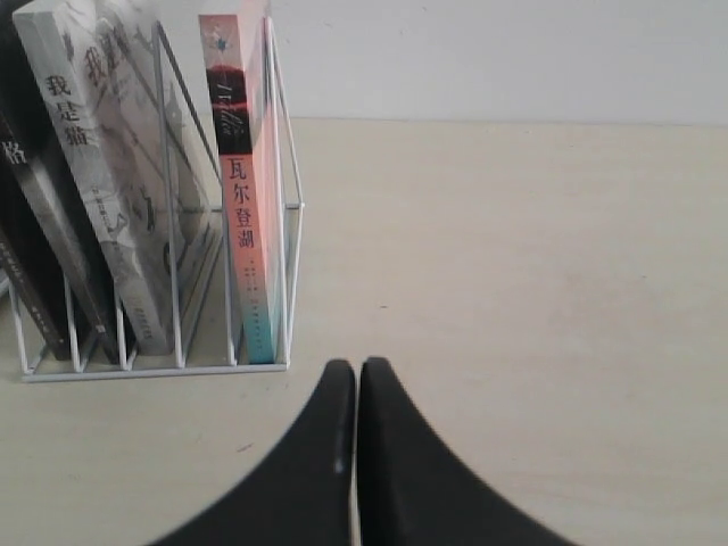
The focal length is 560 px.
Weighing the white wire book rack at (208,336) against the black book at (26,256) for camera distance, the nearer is the black book.
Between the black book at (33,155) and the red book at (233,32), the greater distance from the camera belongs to the black book.
